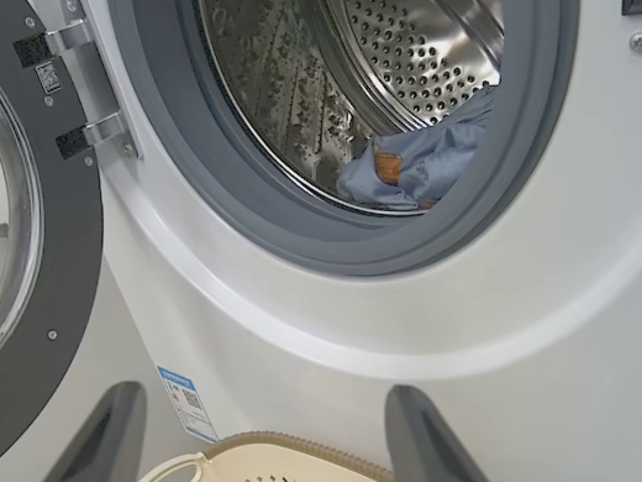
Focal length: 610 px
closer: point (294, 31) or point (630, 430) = Point (630, 430)
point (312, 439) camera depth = 52.5 cm
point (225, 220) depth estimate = 49.2 cm
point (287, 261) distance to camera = 47.1 cm
